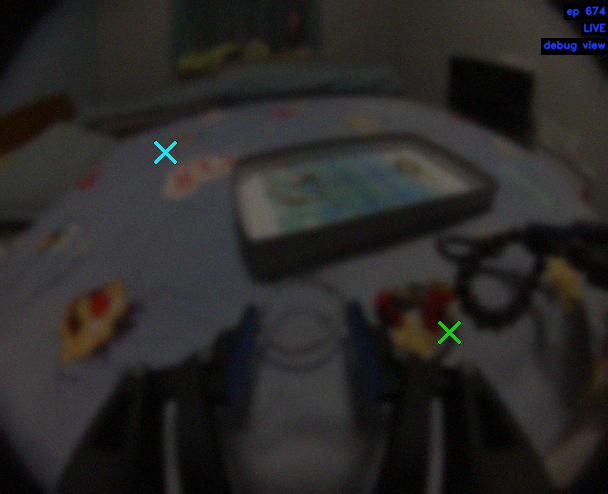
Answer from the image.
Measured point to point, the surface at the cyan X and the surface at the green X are 0.65 m apart.
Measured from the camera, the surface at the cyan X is 0.48 m away.
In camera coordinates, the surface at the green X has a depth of 0.13 m.
